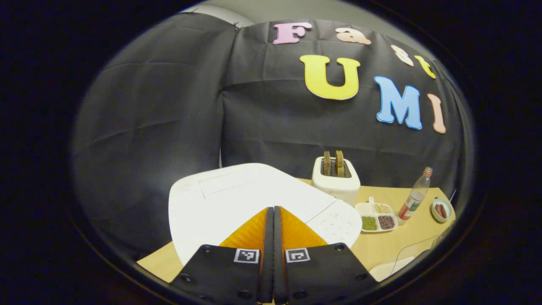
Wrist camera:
Operator: From where the camera sits, does pixel (250, 130) lie nearer than pixel (369, 137)?
Robot: nope
Operator: Depth of pixel (281, 121) from the viewer? [m]
Robot: About 0.690 meters.
Operator: camera to pixel (372, 89) distance pls
[m]
Robot: Depth: 0.491 meters.
Operator: how far away is pixel (250, 240) from the camera in this shot
[m]
Robot: Pixel (250, 240) sits about 0.088 meters away.
Operator: Say which is nearer to the lens: pixel (323, 198) or pixel (335, 136).
Robot: Pixel (323, 198), it seems.
Operator: How far is pixel (250, 130) located from pixel (335, 136)? [m]
Robot: About 0.468 meters apart.
